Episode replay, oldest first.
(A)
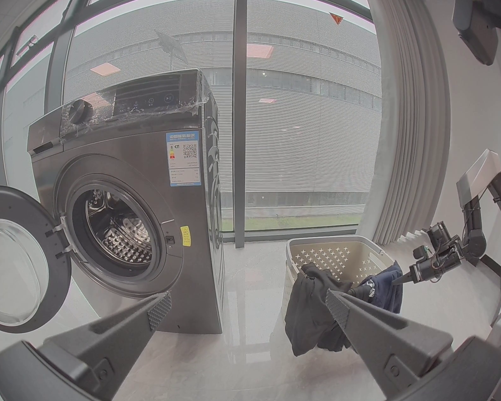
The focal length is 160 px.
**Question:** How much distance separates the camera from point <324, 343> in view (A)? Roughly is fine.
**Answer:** Its depth is about 43 cm.

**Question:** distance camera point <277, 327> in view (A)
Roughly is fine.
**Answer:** I'd estimate 57 cm.

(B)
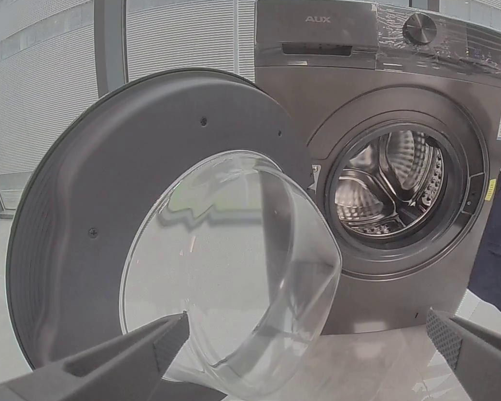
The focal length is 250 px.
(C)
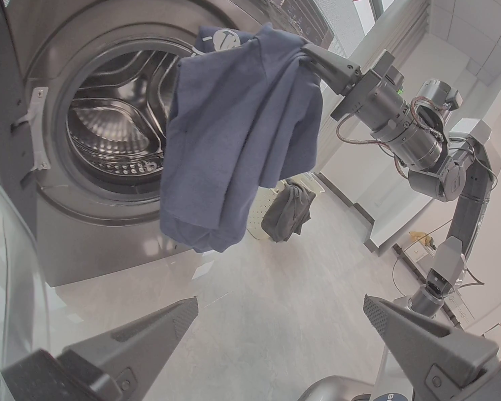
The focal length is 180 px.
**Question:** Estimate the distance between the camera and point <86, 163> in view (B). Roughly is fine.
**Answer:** Its depth is about 16 cm.

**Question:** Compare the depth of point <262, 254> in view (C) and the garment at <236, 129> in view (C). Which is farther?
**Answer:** It's point <262, 254> in view (C).

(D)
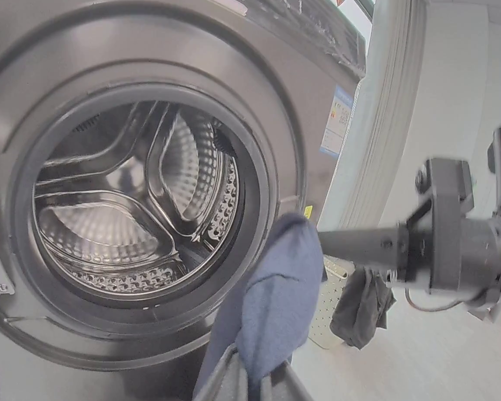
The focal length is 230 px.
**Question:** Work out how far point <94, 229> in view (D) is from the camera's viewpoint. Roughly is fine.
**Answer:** I'd estimate 45 cm.

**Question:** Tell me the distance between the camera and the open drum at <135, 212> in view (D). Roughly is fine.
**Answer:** About 49 cm from the camera.

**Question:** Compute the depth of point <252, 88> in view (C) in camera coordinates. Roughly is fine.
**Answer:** Close to 17 cm.

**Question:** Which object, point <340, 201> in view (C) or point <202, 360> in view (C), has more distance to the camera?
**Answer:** Point <340, 201> in view (C) is the more distant one.

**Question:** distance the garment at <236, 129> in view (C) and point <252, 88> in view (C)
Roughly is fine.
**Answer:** Straight line: 5 cm.

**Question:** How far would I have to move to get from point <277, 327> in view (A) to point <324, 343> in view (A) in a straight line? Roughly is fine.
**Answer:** My estimate is 20 cm.

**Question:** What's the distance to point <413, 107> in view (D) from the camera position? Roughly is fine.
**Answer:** Maybe 199 cm.

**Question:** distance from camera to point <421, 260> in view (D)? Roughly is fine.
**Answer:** Around 10 cm.

